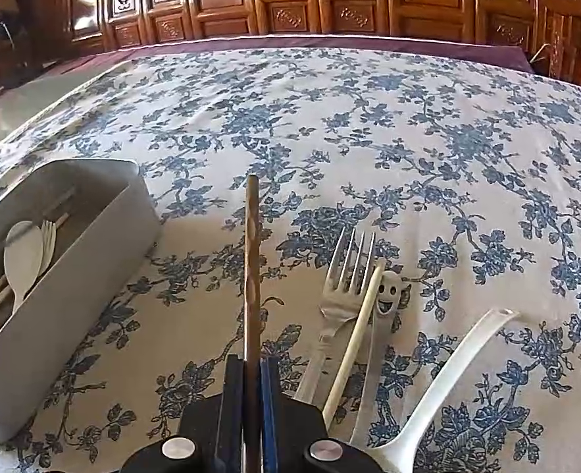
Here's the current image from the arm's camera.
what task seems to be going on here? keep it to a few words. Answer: sorting utensils into a box
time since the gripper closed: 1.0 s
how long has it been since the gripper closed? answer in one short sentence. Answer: it's been 1.0 s since the gripper closed.
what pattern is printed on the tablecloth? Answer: blue flowers and leaves
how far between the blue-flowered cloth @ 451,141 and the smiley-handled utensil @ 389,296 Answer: 8.1 in
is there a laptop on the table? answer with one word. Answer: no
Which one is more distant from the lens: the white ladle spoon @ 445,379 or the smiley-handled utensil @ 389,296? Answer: the smiley-handled utensil
